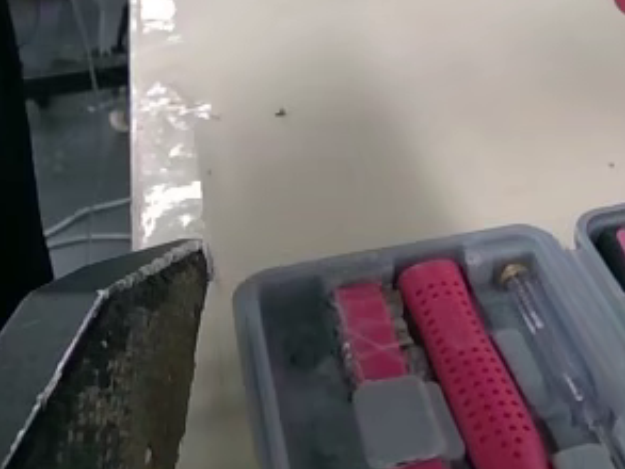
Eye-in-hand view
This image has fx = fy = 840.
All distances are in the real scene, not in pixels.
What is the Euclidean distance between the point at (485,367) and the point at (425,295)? approx 3.8 centimeters
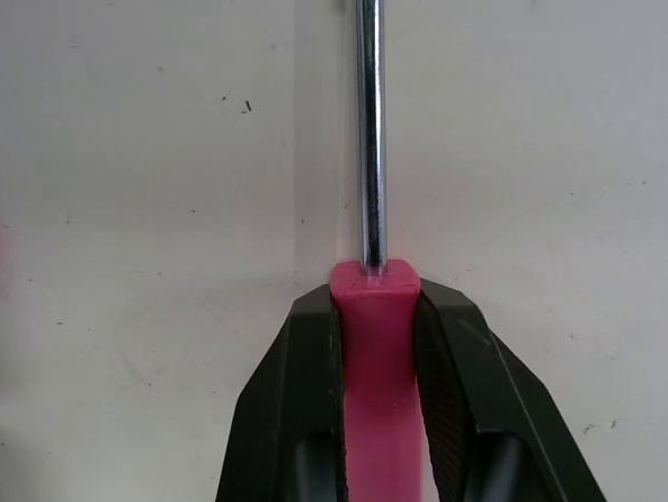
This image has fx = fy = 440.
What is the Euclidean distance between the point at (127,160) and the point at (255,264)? approx 3.5 centimeters
